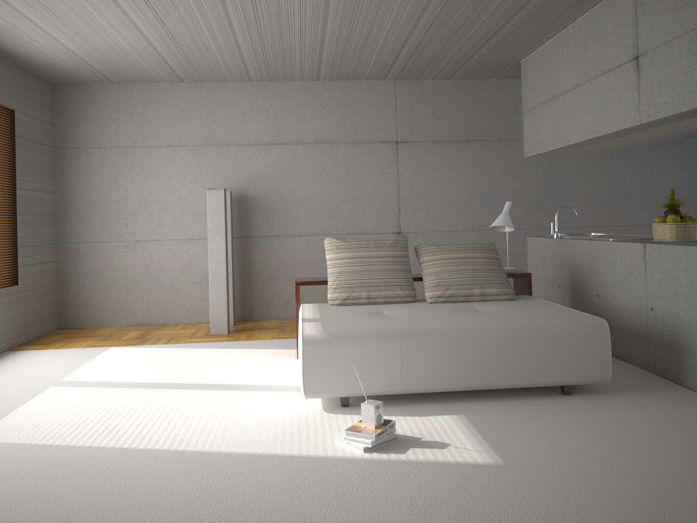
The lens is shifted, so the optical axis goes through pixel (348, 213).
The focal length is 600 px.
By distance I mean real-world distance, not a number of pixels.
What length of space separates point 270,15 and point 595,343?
3834 mm

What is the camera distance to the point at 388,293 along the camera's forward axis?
529cm

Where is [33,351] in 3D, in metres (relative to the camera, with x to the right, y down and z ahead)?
(-3.28, 1.44, 6.26)

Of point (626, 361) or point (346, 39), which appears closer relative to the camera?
point (626, 361)

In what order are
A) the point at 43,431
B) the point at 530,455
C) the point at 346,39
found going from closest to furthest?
the point at 530,455 → the point at 43,431 → the point at 346,39

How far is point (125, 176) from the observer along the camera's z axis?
7796mm

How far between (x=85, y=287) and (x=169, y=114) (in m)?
2.47

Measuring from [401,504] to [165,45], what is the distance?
5182 mm

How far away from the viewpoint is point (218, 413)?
4.01 m

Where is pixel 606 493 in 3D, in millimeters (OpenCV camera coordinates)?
(1157, 1257, 2702)

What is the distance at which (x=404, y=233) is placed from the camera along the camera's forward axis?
8078 mm

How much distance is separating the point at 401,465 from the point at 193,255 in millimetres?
5346

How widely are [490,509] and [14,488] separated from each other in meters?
2.27

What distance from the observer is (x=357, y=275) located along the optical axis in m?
5.34

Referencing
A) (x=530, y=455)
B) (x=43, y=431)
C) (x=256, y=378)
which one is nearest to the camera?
(x=530, y=455)

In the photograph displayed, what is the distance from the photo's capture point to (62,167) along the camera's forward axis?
774 centimetres

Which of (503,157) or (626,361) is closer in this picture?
(626,361)

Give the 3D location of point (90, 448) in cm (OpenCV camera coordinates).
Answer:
(-148, 134, 344)

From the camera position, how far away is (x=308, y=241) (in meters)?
7.97

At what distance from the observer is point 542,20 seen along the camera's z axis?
19.0ft

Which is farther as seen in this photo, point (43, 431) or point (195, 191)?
point (195, 191)

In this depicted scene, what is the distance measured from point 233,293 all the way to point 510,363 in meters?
4.31

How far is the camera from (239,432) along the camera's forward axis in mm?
3631
